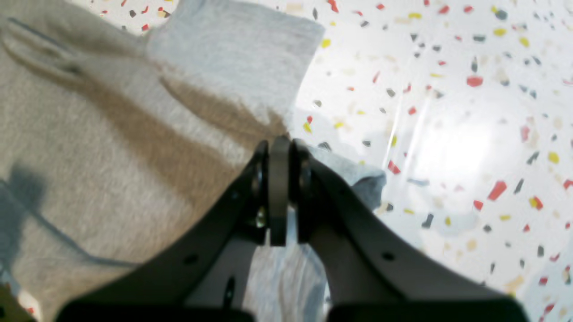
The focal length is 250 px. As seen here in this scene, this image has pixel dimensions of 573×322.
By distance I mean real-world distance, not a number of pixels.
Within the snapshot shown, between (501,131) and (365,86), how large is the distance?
134 millimetres

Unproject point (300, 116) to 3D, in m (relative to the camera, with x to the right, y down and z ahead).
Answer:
(0.013, -0.046, 0.250)

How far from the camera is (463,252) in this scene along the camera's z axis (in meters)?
0.216

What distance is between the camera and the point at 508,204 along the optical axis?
219mm

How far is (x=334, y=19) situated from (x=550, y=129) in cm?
23.6

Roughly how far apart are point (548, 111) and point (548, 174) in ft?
0.201

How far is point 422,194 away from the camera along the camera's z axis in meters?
0.229

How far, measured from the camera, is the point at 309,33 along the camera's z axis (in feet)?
0.857

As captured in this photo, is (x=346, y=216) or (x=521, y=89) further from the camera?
(x=521, y=89)

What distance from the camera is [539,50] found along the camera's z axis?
0.242 metres

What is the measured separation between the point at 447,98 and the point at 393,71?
0.195 feet

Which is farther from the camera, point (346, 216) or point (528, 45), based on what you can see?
point (528, 45)

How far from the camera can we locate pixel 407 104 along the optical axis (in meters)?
0.245

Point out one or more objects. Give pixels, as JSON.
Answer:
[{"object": "T-shirt", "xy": [134, 147]}]

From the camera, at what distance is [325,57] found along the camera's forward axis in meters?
0.260

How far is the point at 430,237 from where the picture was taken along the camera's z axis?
0.221 metres

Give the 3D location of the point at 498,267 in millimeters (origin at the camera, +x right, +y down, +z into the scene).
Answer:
(184, 92, 211)
